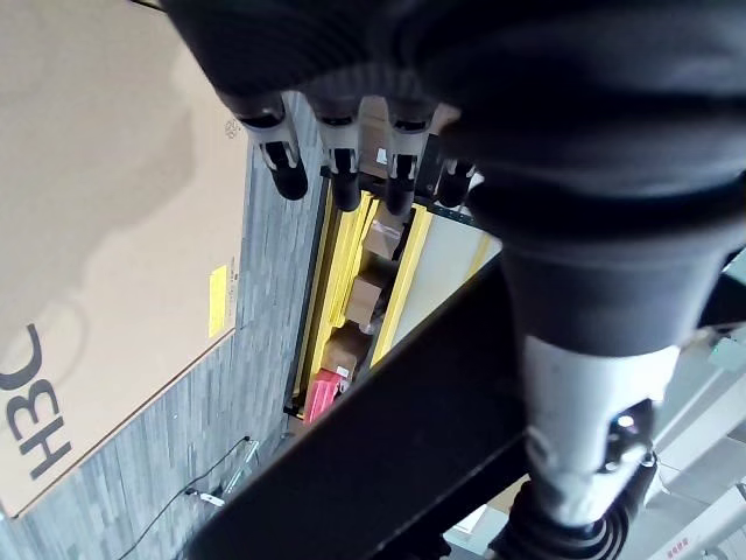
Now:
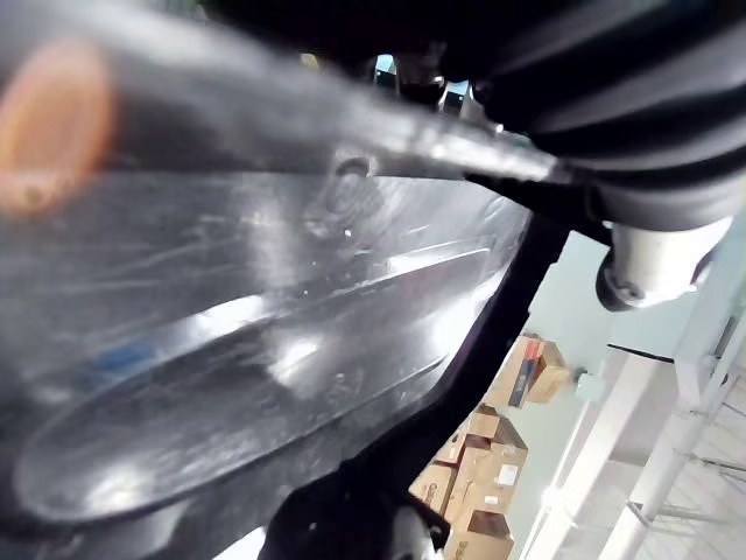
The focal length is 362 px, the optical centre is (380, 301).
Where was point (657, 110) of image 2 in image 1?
on the gripper
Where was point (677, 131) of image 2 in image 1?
on the gripper
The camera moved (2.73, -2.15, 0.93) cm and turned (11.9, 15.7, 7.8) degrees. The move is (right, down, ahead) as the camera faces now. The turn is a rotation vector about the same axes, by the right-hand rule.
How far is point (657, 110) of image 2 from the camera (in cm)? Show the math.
Match in image 1: it moves with the camera, so can't triangulate
Estimated depth ≈ 4.4 cm
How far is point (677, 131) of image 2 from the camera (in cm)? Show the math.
Match in image 1: it moves with the camera, so can't triangulate
Estimated depth ≈ 4.4 cm
